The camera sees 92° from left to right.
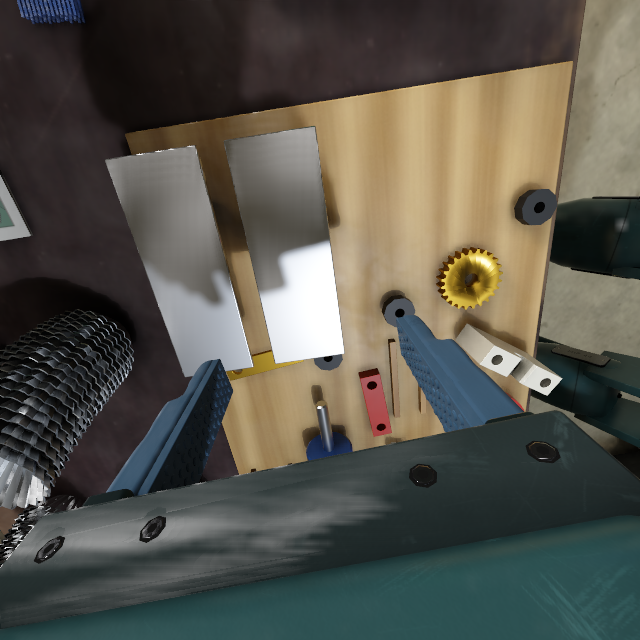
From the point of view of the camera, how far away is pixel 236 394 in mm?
316

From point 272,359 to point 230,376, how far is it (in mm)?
46

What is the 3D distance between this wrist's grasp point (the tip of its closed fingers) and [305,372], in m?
0.162

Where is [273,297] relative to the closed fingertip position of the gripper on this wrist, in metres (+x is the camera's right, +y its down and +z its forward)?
(-0.028, -0.033, 0.062)

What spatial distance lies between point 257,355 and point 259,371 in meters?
0.018

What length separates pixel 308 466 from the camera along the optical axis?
0.202ft

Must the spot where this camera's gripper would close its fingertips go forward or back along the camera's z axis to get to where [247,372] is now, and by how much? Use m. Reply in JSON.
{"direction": "forward", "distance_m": 0.150}

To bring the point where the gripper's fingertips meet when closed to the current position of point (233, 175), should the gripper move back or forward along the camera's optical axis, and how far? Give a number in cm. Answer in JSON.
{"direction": "forward", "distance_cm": 3.2}

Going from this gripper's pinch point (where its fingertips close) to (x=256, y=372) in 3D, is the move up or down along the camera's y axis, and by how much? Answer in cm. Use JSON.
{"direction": "down", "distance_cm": 3.4}

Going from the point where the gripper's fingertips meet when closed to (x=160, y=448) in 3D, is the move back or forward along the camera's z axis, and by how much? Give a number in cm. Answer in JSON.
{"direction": "back", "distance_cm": 5.5}

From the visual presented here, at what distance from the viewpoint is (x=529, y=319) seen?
29.7cm

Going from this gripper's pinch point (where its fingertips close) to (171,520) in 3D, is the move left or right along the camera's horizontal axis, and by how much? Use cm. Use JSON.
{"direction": "left", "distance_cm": 2.4}

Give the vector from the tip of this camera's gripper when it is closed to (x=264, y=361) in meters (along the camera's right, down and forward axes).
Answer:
(-0.049, 0.023, 0.146)

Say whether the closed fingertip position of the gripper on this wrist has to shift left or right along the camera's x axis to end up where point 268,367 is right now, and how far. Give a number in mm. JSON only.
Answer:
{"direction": "left", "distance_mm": 46}

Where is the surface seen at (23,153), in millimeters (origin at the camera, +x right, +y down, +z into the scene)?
(-227, -128, 236)

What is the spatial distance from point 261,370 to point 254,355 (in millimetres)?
17

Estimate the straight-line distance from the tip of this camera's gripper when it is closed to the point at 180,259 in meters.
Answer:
0.115

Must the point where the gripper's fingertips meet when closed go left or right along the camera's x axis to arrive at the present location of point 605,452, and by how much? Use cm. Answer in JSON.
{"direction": "right", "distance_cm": 5.1}

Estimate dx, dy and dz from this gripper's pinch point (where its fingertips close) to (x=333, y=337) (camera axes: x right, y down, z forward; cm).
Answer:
(1.4, -0.5, 7.5)

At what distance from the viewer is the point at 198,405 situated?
0.392ft
